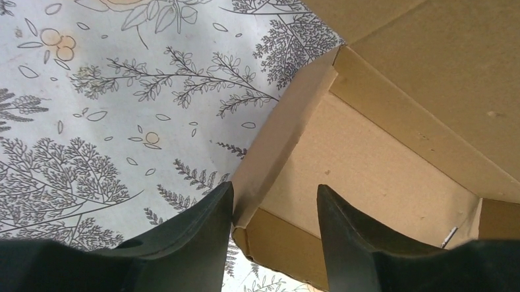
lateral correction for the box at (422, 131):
right
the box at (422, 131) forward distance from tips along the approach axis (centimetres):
3.6
